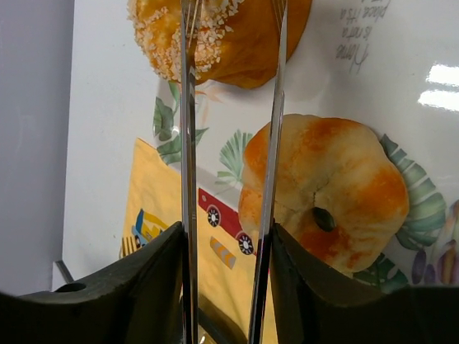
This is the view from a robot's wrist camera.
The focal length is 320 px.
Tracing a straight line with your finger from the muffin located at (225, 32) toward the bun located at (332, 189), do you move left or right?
right

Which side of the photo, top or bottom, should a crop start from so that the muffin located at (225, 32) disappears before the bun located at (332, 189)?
top

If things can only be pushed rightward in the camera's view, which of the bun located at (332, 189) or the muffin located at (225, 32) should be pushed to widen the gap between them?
the bun

